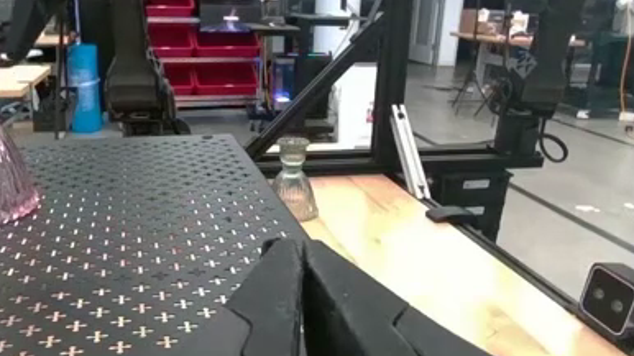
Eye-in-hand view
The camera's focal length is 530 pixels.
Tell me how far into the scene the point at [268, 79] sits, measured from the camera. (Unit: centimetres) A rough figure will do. Roughly 469 centimetres.
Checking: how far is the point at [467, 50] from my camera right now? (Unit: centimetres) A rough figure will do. Close to 509 centimetres.
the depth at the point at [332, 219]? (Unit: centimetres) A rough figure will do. Roughly 66 centimetres from the viewpoint.
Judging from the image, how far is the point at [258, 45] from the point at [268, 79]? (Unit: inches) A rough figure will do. That's roughly 12 inches.
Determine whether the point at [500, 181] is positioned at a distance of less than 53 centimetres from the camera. no
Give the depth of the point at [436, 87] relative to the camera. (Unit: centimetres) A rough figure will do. It's 463 centimetres away.
